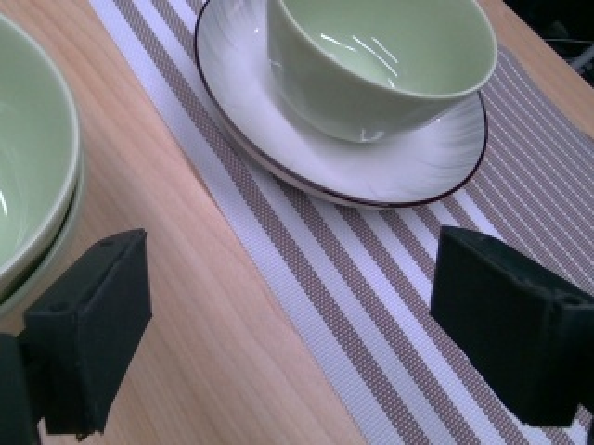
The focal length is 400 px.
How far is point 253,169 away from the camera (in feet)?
0.729

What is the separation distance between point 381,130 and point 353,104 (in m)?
0.030

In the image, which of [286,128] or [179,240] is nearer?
[179,240]

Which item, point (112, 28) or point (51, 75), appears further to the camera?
point (112, 28)

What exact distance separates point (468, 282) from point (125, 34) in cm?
23.8

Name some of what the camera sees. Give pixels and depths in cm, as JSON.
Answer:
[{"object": "mat", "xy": [349, 279], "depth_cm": 21.3}, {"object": "plated bowl", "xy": [381, 65], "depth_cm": 26.9}]

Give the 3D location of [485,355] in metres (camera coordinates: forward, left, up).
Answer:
(0.084, -0.037, -0.027)

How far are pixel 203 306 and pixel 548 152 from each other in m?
0.286

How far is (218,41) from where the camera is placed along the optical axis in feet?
0.756

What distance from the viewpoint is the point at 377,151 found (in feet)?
0.828

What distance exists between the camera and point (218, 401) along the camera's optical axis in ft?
0.542

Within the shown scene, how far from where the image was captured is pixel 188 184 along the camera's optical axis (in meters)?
0.205

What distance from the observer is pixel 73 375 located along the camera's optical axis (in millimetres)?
61

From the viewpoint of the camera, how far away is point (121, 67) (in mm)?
223

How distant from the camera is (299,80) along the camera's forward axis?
0.192 metres

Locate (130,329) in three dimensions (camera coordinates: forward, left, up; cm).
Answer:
(8.1, 3.5, -2.2)

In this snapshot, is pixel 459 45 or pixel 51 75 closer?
pixel 51 75

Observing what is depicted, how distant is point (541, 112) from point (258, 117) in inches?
9.72
